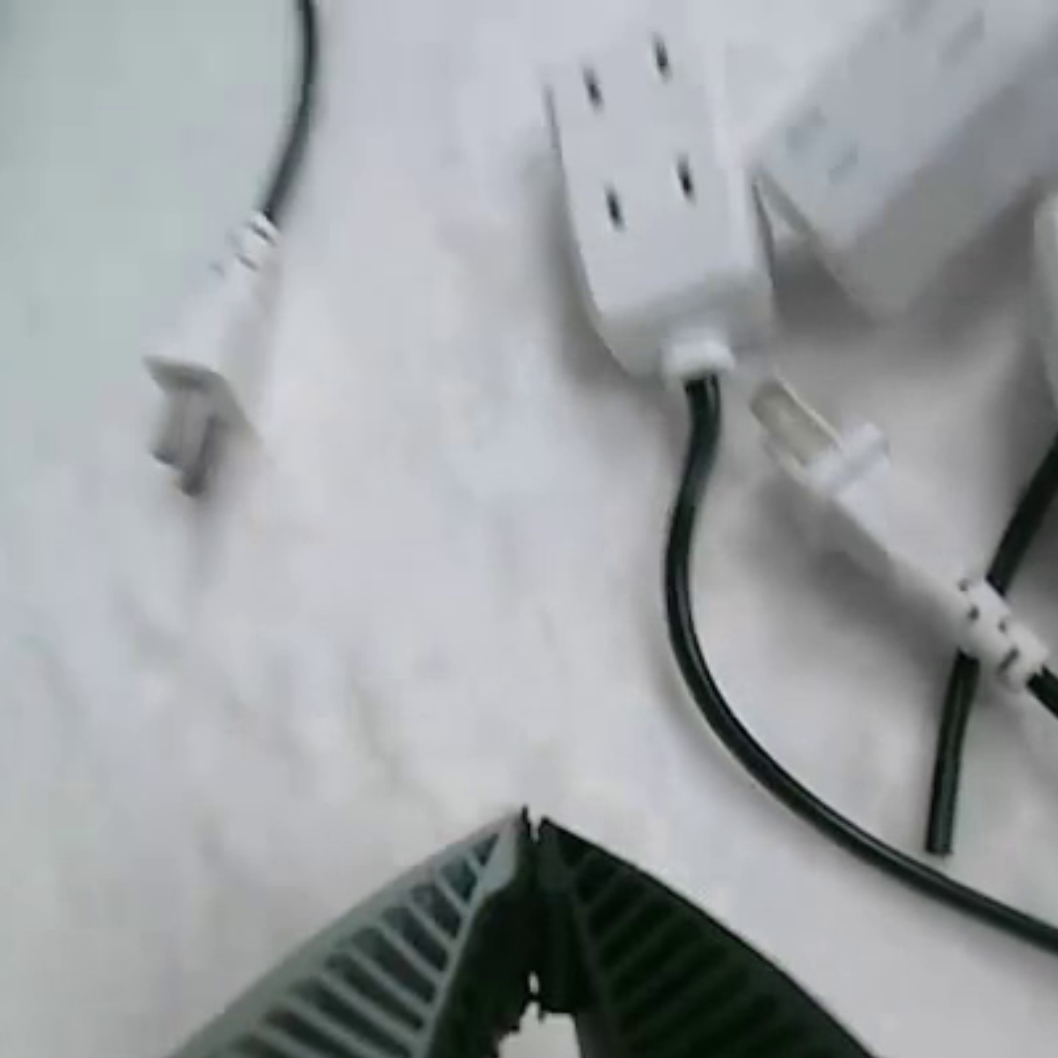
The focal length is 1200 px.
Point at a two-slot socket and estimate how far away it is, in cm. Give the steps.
Pixel: (650, 183)
Opposite edges: (569, 218), (748, 174)
Span in the image = √((748 − 569)² + (218 − 174)²) = 184 px
Real span ≈ 2.5 cm
Depth = focal length × real span / span in the image = 1200 × 2.5 / 184 = 16.3 cm
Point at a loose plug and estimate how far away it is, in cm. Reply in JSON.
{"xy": [199, 391], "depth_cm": 18.3}
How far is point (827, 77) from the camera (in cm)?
15.7
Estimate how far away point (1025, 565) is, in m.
0.155
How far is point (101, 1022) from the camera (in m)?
0.186
